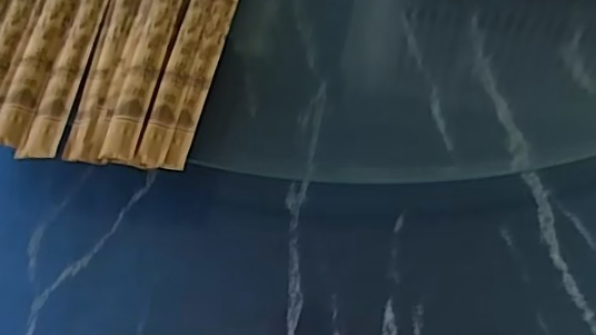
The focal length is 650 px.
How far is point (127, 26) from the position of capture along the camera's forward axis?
19.03 inches

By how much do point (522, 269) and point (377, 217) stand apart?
0.323 ft

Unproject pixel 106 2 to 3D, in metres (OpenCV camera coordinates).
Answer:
(-0.148, -0.128, 0.502)

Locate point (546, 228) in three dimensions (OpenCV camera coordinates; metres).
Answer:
(0.166, 0.041, 0.430)

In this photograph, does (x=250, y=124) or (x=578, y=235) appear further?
(x=250, y=124)

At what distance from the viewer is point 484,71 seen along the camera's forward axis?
50.3cm

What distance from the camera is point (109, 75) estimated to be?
0.456m

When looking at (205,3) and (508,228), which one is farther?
(205,3)

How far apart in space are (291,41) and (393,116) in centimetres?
11.1

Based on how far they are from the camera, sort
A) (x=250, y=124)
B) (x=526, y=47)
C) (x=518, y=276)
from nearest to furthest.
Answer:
1. (x=518, y=276)
2. (x=250, y=124)
3. (x=526, y=47)

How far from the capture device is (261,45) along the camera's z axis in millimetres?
531

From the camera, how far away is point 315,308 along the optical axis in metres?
0.404

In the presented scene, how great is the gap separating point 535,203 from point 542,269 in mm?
50

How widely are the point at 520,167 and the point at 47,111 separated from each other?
0.333 metres

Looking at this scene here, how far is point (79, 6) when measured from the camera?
1.653 ft

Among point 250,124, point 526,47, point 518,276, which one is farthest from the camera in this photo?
point 526,47

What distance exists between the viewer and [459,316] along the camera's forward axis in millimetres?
397

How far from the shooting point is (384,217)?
438mm

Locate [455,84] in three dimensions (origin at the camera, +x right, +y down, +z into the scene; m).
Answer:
(0.123, -0.065, 0.503)

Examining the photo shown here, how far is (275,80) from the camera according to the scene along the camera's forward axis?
20.07 inches

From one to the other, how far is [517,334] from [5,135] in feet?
1.158

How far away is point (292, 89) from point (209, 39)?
75 mm

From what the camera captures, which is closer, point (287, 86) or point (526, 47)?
point (287, 86)
